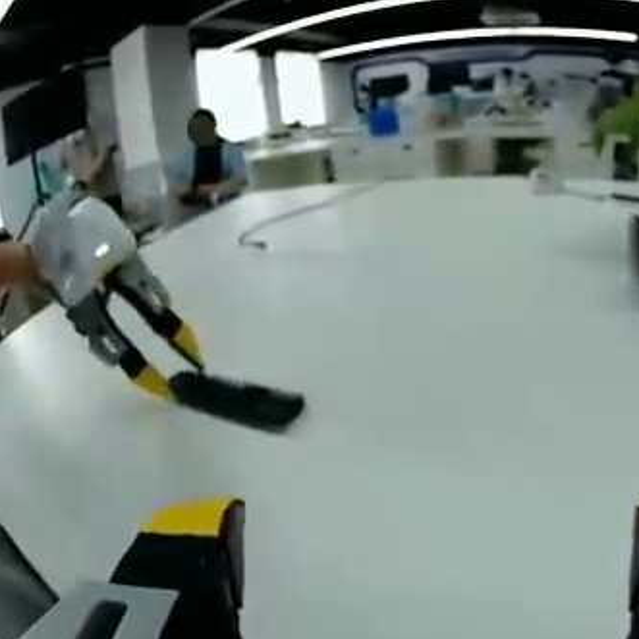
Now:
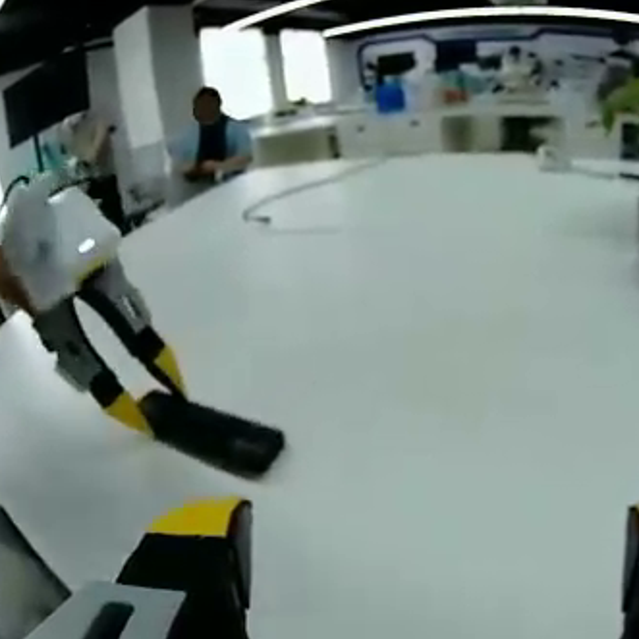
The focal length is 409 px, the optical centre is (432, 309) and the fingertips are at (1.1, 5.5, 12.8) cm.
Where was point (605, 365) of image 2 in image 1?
[595, 384]
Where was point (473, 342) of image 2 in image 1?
[466, 363]
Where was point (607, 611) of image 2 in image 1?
[611, 610]
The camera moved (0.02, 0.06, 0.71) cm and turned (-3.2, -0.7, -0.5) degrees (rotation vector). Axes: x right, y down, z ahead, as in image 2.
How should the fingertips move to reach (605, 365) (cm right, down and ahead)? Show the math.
Same point in image 1: (595, 384)
Lens distortion: too large to triangulate
Depth by eye: about 30.1 cm
Right of the camera: about 13.6 cm
Down from the camera: about 4.5 cm
Offset = (right, down, depth) - fingertips = (13.6, 4.5, 30.1) - (1.1, 5.5, 12.8) = (12.5, -1.0, 17.3) cm
Would the fingertips close on that exact spot? no
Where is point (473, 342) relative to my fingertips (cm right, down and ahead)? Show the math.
Same point in image 1: (466, 363)
Lens distortion: small
Corrected for the turn = (466, 363) rotated by (3.2, 0.7, 0.5) degrees = (470, 340)
Shift in x = 470 - 473 = -3 px, too small to triangulate
Depth by eye: about 34.1 cm
Right of the camera = (x - centre x) * depth / focal length = (473 - 432) * 34.1 / 409 = 3.4 cm
Down from the camera = (y - centre y) * depth / focal length = (342 - 309) * 34.1 / 409 = 2.8 cm
Offset = (right, down, depth) - fingertips = (3.4, 2.8, 34.1) - (1.1, 5.5, 12.8) = (2.3, -2.7, 21.3) cm
Would the fingertips close on that exact spot? no
